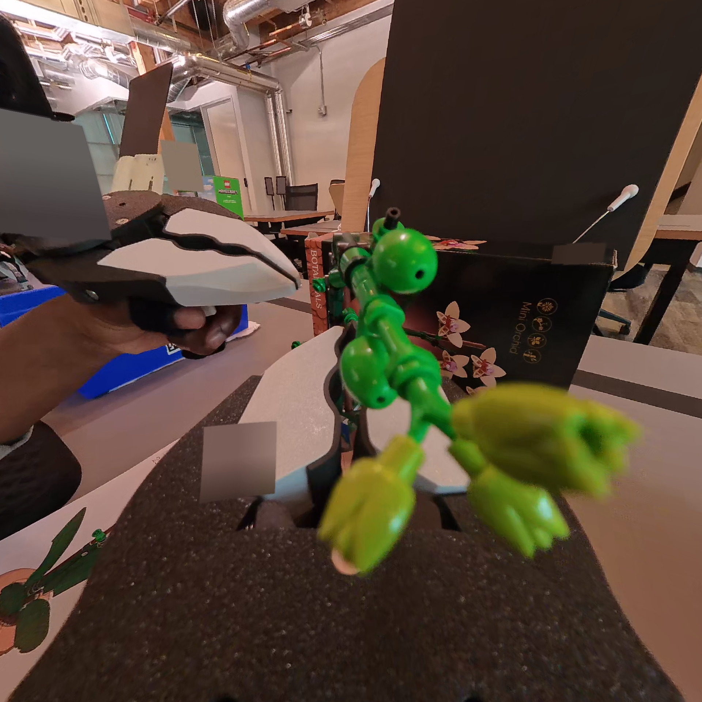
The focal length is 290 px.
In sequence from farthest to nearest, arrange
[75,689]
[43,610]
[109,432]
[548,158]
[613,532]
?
[109,432] > [548,158] > [613,532] > [43,610] > [75,689]

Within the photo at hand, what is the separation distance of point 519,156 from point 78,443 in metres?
0.547

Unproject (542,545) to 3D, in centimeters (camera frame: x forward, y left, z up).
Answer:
(5.2, -3.4, -3.4)

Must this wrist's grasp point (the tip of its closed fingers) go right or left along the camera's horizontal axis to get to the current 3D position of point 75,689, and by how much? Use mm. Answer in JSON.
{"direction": "left", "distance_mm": 33}

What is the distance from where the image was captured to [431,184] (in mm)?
344

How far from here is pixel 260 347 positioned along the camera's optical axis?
1.663 ft

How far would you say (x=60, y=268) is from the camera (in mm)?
137

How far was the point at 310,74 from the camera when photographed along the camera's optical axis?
185.74 inches

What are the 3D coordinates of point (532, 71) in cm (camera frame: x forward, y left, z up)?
(27.5, -16.9, 26.0)

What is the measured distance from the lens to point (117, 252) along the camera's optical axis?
14.5 cm

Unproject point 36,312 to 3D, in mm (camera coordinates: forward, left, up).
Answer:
(197, 210, 26)

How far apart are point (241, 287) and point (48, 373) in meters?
0.184

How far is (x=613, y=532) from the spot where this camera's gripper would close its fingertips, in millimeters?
265

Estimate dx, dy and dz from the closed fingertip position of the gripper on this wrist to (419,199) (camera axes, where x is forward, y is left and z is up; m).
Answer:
(0.212, -0.085, 0.172)

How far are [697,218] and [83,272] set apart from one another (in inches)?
93.88

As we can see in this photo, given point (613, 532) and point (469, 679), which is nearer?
point (469, 679)

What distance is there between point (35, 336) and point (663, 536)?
1.543 ft

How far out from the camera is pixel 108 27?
10.931 ft

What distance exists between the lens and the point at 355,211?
415 mm

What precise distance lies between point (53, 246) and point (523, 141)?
1.231ft

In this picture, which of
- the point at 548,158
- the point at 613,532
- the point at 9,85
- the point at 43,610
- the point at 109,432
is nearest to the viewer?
the point at 9,85

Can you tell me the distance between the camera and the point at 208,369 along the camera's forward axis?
44.7 cm

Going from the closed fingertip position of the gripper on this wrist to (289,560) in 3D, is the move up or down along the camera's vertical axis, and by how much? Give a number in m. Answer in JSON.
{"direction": "down", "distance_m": 0.045}

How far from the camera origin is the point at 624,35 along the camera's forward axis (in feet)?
0.779

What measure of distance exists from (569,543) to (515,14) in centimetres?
43.0

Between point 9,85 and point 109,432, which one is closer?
point 9,85

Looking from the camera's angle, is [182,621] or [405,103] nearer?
[182,621]
